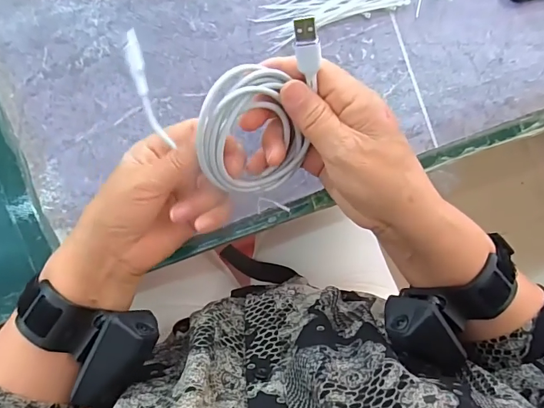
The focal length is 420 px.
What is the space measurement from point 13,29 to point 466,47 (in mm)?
389

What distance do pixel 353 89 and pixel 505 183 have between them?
4.135ft

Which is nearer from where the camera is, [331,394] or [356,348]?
[331,394]

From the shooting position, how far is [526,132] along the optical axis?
39.0 centimetres

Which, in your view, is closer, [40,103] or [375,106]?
[375,106]

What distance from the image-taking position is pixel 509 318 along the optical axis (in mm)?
286

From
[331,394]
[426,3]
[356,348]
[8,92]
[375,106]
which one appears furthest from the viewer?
[426,3]

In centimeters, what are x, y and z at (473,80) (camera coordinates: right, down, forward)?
(18.4, -11.3, 38.5)

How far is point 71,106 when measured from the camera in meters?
0.346

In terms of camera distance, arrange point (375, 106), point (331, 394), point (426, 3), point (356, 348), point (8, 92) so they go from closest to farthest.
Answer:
point (331, 394) → point (375, 106) → point (356, 348) → point (8, 92) → point (426, 3)

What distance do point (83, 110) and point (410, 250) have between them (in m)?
0.279

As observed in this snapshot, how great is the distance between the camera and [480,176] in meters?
1.335

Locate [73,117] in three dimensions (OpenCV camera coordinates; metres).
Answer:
(-0.164, -0.071, 0.347)

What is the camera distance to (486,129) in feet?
1.273

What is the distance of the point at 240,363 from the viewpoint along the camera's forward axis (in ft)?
0.970

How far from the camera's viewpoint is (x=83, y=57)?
34.8 centimetres

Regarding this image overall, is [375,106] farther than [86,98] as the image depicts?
No

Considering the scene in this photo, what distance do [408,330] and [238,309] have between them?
0.142 meters

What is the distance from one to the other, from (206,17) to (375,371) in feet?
0.997

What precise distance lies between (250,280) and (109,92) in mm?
331

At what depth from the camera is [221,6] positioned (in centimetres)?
35.9

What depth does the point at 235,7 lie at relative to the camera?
359mm

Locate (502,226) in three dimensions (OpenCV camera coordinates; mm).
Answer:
(728, 70, 1326)
